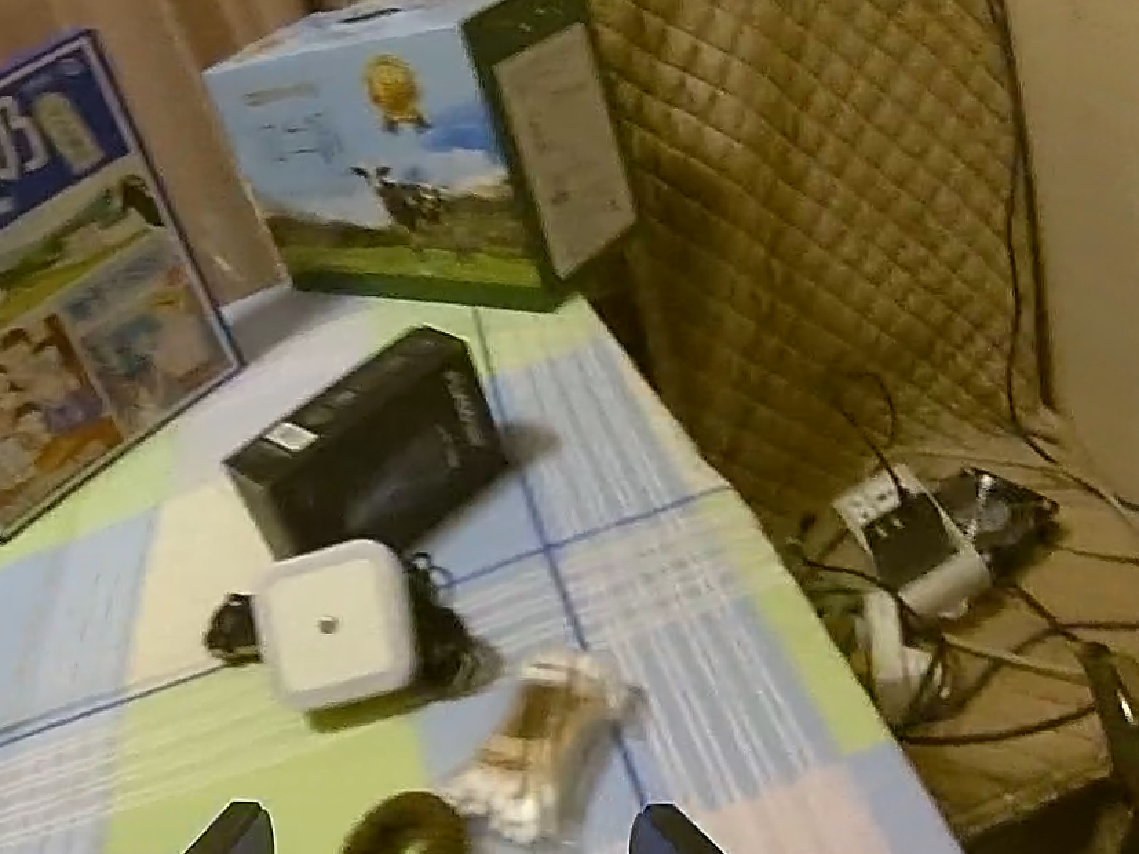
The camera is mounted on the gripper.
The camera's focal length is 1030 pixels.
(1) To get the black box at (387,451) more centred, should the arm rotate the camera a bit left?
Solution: yes
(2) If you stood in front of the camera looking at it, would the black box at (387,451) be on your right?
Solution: yes
